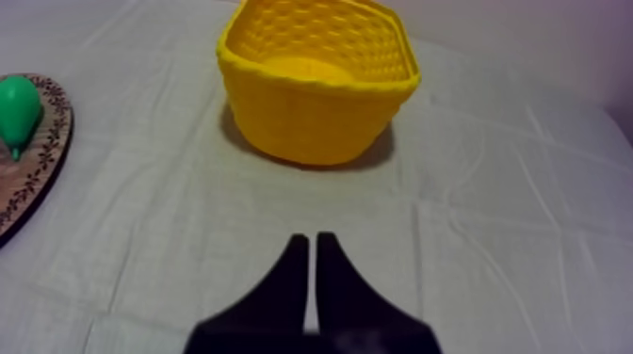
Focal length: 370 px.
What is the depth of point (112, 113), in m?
0.337
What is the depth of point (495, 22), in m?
0.540
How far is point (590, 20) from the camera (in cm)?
50.0
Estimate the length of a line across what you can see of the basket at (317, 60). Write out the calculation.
True size ~ 15.9 cm
Edge pixels: (224, 82), (418, 82)
Size in the image = 418 - 224 = 194 px
